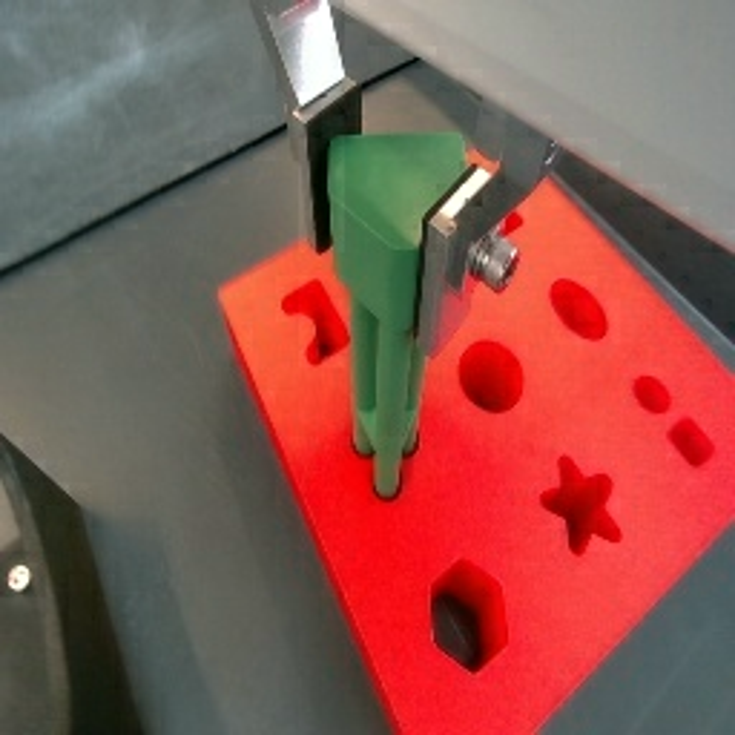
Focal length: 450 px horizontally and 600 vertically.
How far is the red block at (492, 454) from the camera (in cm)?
23.8
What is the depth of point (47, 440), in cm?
27.8
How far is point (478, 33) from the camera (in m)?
0.076
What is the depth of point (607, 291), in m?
0.268
